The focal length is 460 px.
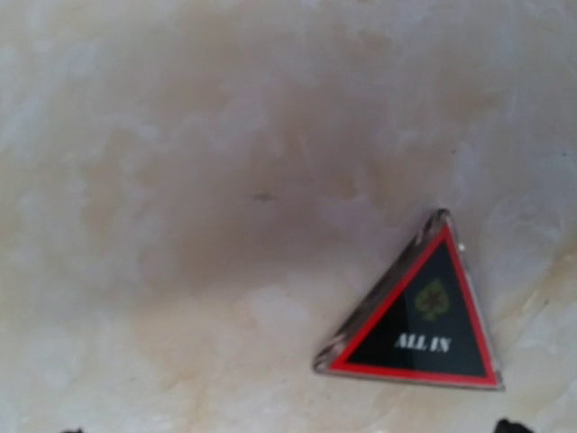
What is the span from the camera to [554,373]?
6.23 inches

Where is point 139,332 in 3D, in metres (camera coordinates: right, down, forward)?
(-0.050, 0.040, 0.152)

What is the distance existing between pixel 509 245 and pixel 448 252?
0.097ft

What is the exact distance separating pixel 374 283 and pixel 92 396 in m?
0.11

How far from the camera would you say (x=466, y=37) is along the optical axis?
0.512ft

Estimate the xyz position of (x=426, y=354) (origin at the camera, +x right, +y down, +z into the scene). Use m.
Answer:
(0.048, 0.046, 0.146)

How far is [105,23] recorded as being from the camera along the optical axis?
151 mm

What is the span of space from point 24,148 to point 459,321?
16.3cm

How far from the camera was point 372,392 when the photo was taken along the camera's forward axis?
0.511 ft

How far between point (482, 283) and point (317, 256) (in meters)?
0.06

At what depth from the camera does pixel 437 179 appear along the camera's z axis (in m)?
0.16

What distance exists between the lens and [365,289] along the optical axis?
0.15m

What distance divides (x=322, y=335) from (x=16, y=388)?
115mm

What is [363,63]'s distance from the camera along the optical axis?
0.15 m

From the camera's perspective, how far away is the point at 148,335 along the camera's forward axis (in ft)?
0.50

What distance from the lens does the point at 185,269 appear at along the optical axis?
153 millimetres

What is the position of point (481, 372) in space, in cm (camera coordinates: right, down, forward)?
(6.9, 5.4, 14.8)

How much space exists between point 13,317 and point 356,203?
12.9 cm
